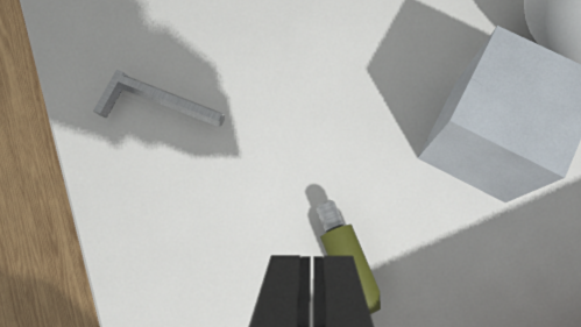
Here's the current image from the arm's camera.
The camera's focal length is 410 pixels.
The straight-line distance between the gripper tips and the plug is 0.070 meters.
The horizontal and vertical correction to target the hex key is 0.078 meters to the left and 0.035 meters up.
The block at (514, 118) lies to the gripper's right.
The side of the gripper that the spot at (35, 33) is on is the left.
By my estimate, the block at (514, 118) is 0.159 meters from the camera.
The forward offset of the hex key from the gripper's fingertips along the approach axis is 0.112 meters.
To be level with the spot at (35, 33), the gripper must still advance 0.138 meters.
